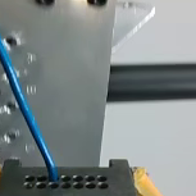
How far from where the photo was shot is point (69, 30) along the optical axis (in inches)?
8.88

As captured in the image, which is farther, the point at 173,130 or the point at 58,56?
the point at 173,130

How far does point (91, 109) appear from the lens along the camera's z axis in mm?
247

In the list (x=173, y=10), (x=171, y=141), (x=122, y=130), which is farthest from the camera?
(x=171, y=141)

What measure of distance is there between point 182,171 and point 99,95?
0.490ft

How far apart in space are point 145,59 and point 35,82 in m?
0.094

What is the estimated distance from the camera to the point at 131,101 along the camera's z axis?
0.290 meters

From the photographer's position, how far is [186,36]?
295 mm

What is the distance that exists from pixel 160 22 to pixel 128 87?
0.050m

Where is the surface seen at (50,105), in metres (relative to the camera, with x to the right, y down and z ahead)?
(-0.029, 0.005, 0.236)

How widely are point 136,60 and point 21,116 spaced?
98mm

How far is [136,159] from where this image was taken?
0.331 metres

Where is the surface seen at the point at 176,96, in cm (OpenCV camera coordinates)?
(5.8, -0.1, 29.7)

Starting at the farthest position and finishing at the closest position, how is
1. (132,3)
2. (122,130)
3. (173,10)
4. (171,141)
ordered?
(171,141) → (122,130) → (173,10) → (132,3)

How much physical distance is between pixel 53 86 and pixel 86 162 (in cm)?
6.0

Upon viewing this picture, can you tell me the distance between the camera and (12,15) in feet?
0.697

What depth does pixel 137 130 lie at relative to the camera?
317 mm

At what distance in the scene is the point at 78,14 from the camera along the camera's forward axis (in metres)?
0.224

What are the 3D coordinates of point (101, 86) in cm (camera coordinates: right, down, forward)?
(0.2, -0.7, 24.4)

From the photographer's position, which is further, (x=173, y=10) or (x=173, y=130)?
(x=173, y=130)

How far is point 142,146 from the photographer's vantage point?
0.326 m

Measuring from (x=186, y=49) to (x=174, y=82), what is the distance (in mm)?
27
